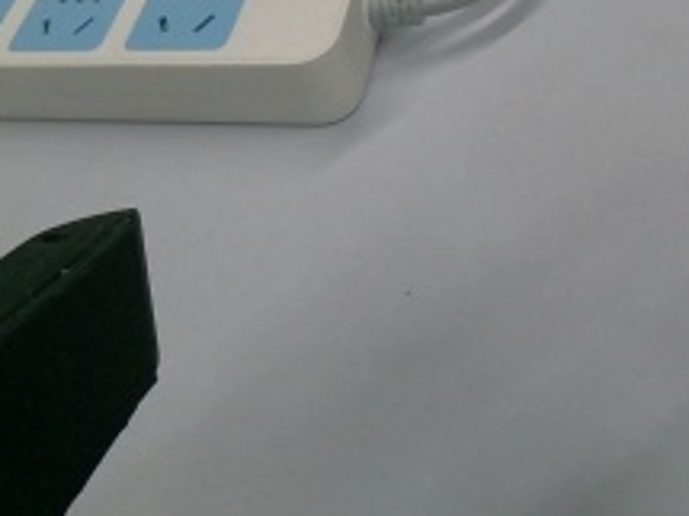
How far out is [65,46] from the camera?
222 millimetres

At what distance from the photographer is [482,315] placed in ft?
0.570

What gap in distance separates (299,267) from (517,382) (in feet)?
0.224

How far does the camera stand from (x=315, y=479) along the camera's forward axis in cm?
16.8

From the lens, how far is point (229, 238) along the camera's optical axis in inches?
8.19

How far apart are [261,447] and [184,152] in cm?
10.0

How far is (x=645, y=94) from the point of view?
0.190 meters

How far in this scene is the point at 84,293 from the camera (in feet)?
0.264

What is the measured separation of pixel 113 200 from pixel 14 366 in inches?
6.49

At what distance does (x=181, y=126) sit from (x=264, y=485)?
0.121 metres

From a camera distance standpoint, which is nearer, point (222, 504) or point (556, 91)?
point (222, 504)

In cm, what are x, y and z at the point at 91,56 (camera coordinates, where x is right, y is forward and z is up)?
(-7.5, 21.7, 6.1)

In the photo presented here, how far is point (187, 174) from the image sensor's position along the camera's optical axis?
0.735 feet

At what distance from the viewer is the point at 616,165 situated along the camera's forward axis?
182 millimetres

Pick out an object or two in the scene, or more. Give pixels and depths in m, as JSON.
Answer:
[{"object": "power strip", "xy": [136, 17], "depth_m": 0.220}]

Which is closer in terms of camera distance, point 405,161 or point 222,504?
point 222,504

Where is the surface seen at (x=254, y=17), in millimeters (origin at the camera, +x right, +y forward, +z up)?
(-26, 206, 71)

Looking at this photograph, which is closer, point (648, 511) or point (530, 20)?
point (648, 511)
